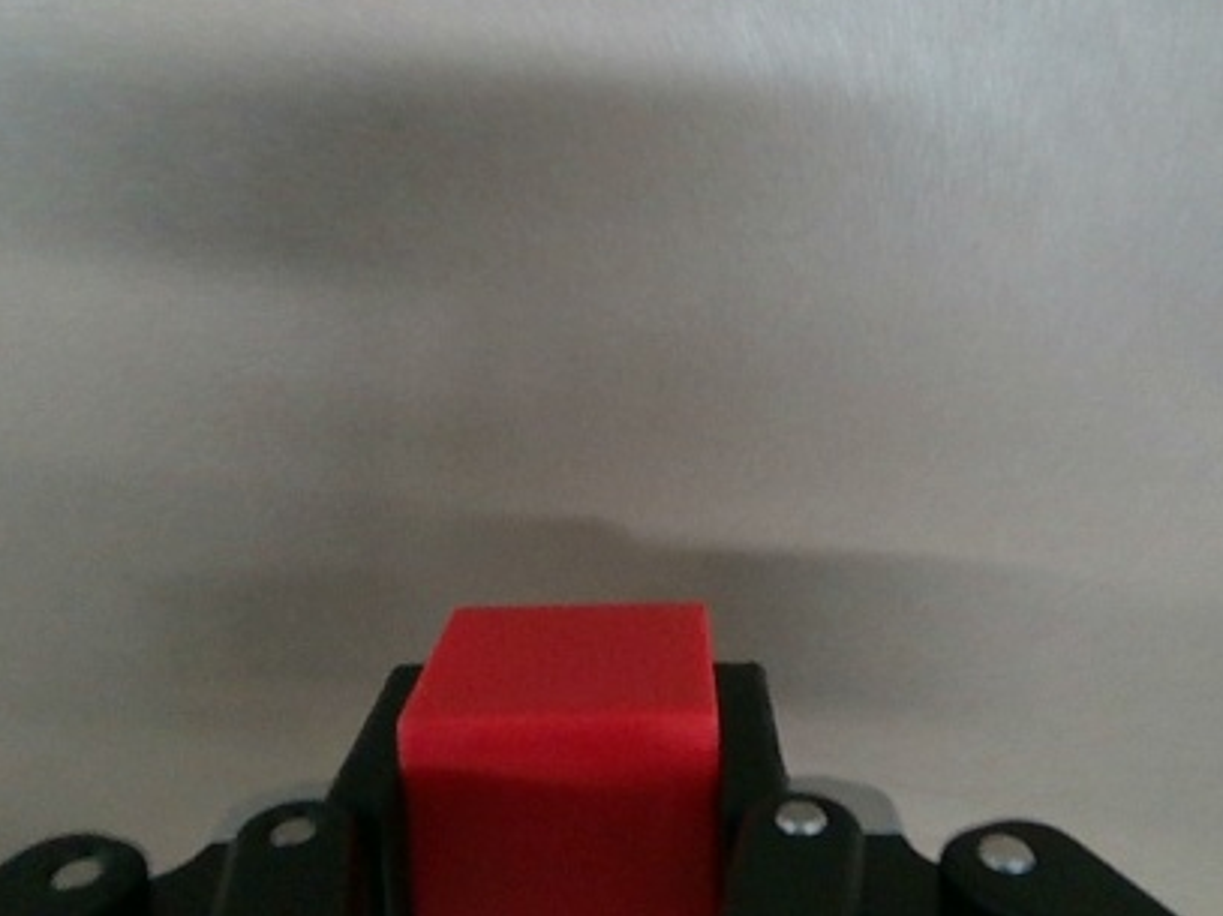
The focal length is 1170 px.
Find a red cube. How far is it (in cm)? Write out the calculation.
Position in the image: (563, 725)
Edges: (408, 811), (717, 803)
Size in the image = sqrt((717 - 408)^2 + (811 - 803)^2) = 309 px
True size ≈ 3.3 cm
Distance = focal length * true size / size in the image = 1170 * 3.3 / 309 = 12.5 cm
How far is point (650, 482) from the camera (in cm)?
18.6
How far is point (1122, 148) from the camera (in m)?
0.174
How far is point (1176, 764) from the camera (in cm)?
19.4
